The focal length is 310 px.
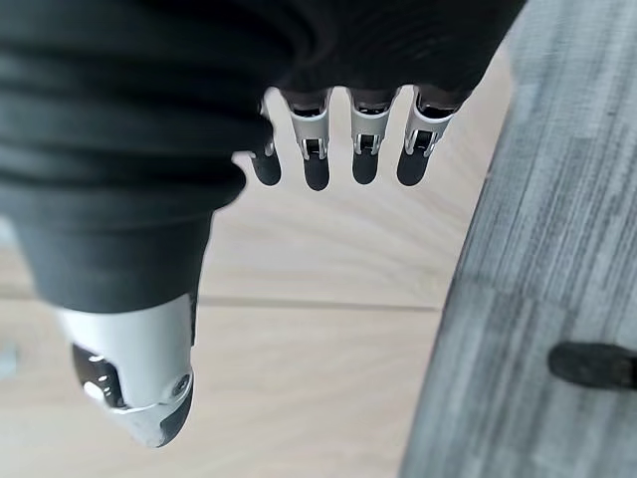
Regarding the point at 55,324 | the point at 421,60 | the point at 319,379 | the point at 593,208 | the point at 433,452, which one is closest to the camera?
the point at 421,60

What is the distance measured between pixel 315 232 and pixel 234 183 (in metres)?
0.293

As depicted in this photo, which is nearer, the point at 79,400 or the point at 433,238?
the point at 79,400

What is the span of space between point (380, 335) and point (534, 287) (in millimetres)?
303

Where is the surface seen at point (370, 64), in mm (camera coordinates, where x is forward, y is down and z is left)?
(76, -46, -16)

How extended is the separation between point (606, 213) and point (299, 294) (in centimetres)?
54.2

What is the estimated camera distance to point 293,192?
1.077ft

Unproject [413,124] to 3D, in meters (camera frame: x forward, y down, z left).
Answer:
(0.141, -0.058, -0.049)

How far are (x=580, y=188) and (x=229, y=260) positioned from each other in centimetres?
61.7

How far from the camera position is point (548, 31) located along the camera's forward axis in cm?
58.6

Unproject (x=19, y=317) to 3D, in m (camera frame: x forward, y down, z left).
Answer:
(0.181, 0.037, 0.165)

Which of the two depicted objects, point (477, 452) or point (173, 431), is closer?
point (173, 431)

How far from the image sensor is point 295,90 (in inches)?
3.71

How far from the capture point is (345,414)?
20.03 inches

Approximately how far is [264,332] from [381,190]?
24.9 centimetres

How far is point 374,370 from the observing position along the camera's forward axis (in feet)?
1.766

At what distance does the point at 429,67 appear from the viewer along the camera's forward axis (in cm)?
7.9

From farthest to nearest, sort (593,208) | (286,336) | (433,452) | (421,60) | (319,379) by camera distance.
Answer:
(433,452)
(593,208)
(319,379)
(286,336)
(421,60)

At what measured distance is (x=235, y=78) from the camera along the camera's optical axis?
55 mm

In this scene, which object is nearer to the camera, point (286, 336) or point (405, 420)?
point (286, 336)

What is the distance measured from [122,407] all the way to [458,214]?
0.658 meters

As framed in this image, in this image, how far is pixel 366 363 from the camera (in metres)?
0.512

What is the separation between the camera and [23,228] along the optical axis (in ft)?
0.175
